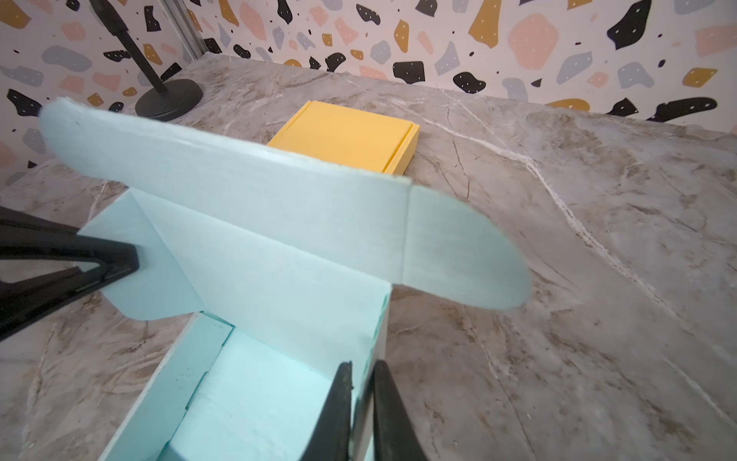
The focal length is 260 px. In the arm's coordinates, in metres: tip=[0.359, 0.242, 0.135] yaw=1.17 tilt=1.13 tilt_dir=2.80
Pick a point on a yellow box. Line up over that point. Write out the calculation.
Yellow box: at (341, 135)
Where the gripper would land: (382, 408)
Error right in the picture: about -0.029 m
Error up in the picture: about 0.242 m
Picture right, in the arm's axes = (cos(yaw), sin(yaw)) = (cos(1.17), sin(1.17)) = (0.390, 0.921)
Picture up, in the arm's axes = (-sin(yaw), cos(yaw)) = (-0.921, 0.390)
Move = error right * picture right + error up * picture up = -0.029 * (0.390, 0.921) + 0.242 * (-0.921, 0.390) = (-0.234, 0.068) m
New position = tip + move = (0.359, 0.242) + (-0.234, 0.068) = (0.125, 0.310) m
Length of the move = sqrt((-0.234)^2 + 0.068^2) = 0.244 m
Lined up before the move (within 0.02 m)? 0.244 >= 0.02, so no
